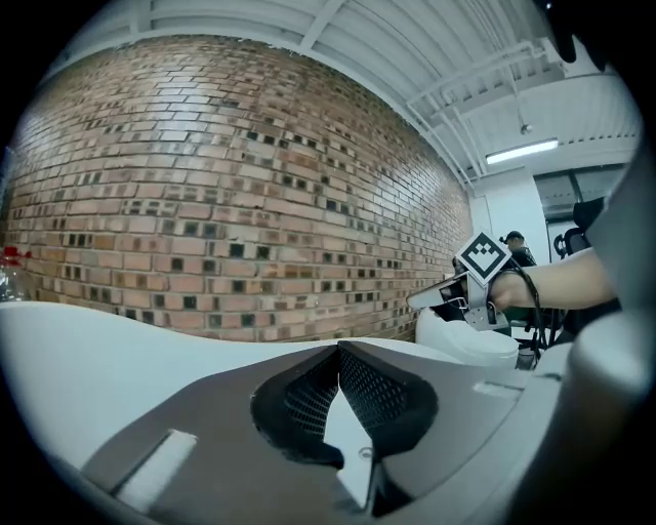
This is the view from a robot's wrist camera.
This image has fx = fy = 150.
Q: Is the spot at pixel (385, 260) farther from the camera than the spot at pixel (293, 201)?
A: Yes.
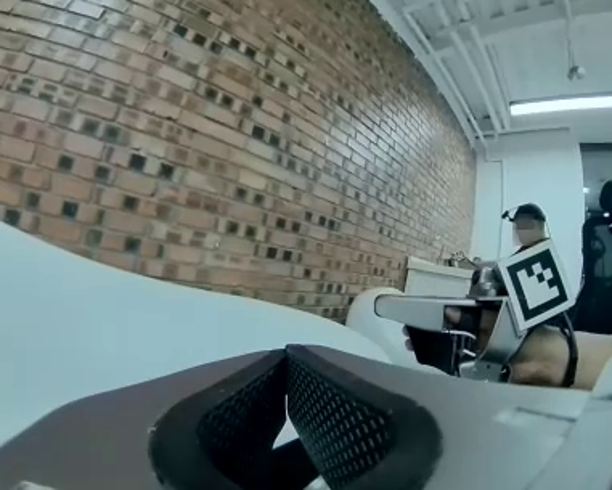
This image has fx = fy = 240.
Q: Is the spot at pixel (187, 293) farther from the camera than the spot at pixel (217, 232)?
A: No.
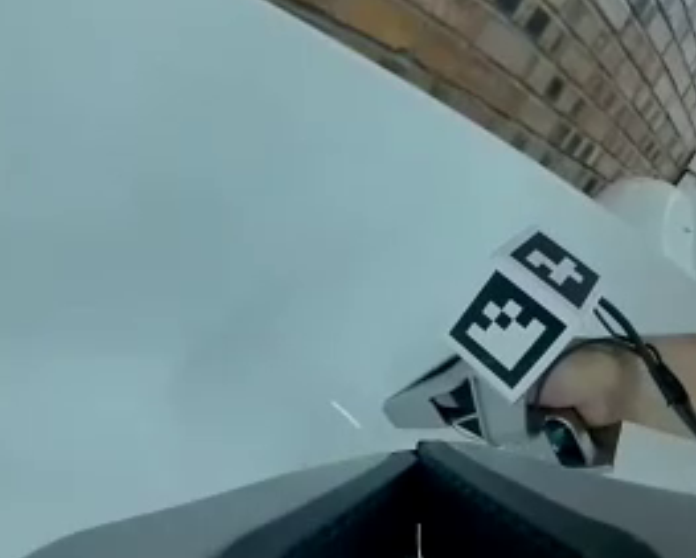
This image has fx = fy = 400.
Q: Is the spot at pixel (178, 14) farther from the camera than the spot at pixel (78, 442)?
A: No.
